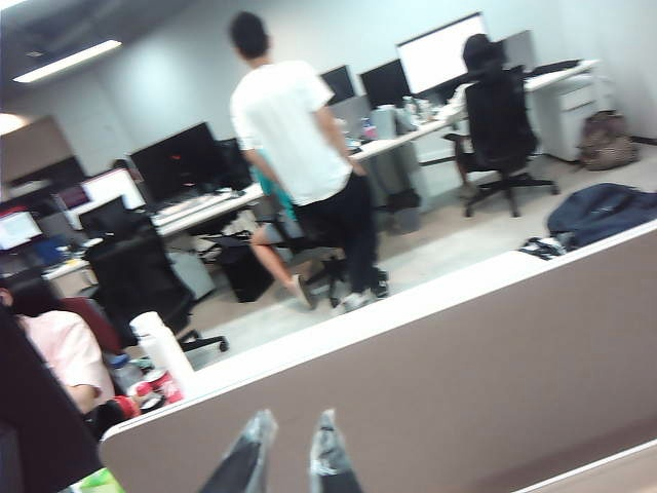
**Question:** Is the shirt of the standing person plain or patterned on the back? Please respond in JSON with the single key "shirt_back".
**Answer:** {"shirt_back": "plain"}

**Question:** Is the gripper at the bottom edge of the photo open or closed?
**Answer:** Open, with a gap between fingertips.

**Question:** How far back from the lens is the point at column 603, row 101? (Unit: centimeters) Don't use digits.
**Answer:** three hundred twenty-seven centimetres

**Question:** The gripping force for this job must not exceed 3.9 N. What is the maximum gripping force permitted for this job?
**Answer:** 3.9 N

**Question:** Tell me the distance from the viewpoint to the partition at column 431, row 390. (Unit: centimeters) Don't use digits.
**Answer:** fifty-eight centimetres

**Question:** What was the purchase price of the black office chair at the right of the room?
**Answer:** Cannot be determined from the photo.

